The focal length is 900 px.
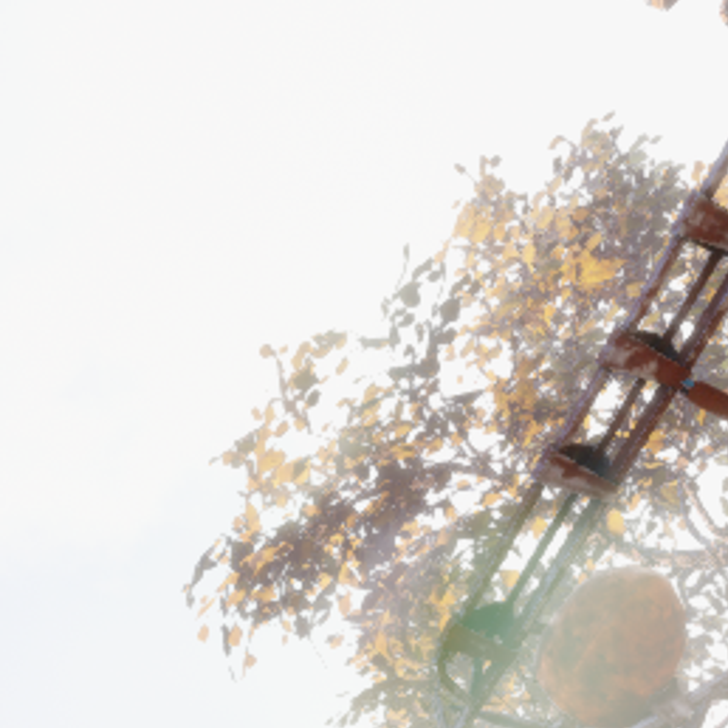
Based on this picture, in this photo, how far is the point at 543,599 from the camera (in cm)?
218

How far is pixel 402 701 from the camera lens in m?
60.4

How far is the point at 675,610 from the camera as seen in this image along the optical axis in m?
2.80

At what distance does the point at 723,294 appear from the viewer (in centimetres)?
200

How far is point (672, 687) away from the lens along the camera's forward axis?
9.49ft

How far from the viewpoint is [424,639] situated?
59946mm

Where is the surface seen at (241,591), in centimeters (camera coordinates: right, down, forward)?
(-438, 831, 3124)

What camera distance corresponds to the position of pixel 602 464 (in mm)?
2255

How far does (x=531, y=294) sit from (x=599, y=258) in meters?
9.54

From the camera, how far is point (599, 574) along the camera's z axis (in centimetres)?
293

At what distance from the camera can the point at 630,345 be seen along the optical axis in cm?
200

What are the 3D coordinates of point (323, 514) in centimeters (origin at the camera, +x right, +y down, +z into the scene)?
(-157, 609, 3437)

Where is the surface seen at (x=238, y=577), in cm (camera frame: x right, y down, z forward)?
(-437, 762, 3055)

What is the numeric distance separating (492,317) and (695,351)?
1536 inches
